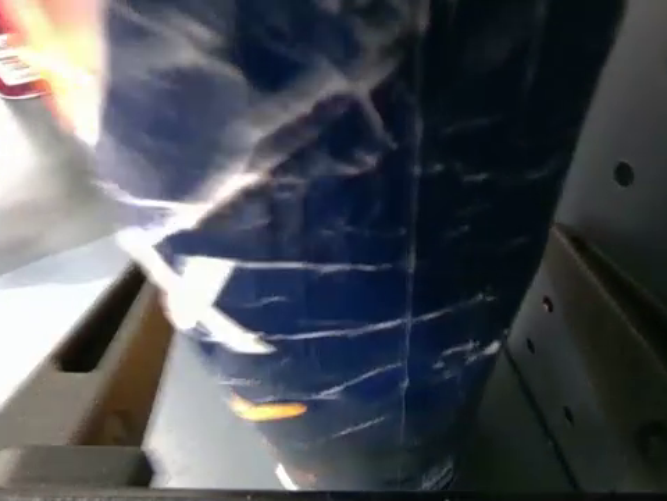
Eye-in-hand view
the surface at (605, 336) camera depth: 9.1 centimeters
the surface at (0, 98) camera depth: 37.5 centimeters
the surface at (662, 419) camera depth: 7.6 centimeters
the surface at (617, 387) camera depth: 8.8 centimeters
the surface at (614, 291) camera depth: 9.3 centimeters
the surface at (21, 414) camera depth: 6.9 centimeters
